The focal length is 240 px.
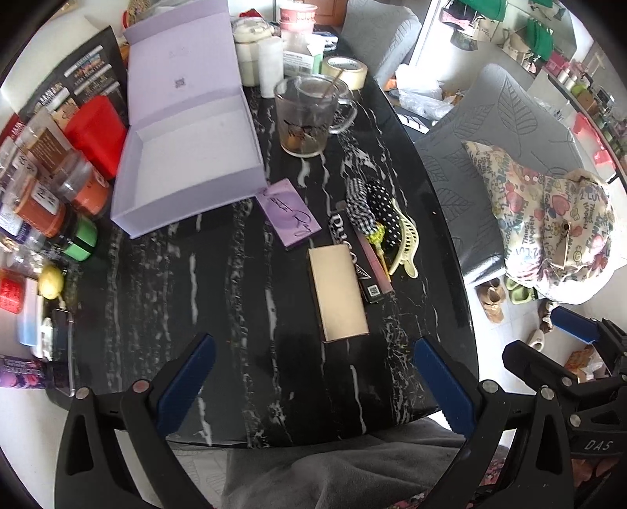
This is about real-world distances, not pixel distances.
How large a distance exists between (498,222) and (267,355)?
40.4cm

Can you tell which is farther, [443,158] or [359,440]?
[443,158]

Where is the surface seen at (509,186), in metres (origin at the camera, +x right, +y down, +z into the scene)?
(0.323, -0.130, 0.280)

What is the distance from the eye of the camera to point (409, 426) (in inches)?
9.61

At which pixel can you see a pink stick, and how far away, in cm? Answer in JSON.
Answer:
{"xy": [376, 262], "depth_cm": 28.5}

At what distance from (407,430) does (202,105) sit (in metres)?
0.609

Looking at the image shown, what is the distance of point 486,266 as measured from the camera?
0.388m

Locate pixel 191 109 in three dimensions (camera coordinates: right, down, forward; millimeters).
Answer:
(-223, -286, 332)

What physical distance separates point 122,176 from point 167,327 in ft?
0.796

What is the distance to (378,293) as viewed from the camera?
0.259m

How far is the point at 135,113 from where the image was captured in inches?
11.28

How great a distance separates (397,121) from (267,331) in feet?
1.478

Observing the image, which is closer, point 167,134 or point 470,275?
point 167,134

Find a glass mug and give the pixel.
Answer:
(306, 117)

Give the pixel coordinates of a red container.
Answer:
(96, 132)

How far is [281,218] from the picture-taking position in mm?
293

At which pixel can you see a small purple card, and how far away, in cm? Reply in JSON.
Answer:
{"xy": [288, 213], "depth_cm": 29.5}

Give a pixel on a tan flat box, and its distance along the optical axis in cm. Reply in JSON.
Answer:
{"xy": [338, 292], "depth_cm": 24.5}

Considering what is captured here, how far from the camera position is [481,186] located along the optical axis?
39.1 centimetres

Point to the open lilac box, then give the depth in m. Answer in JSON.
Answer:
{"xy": [188, 156], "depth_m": 0.334}

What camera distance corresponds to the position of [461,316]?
285 mm

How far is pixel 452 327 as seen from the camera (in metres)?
0.279

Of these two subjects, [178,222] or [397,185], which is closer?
[178,222]
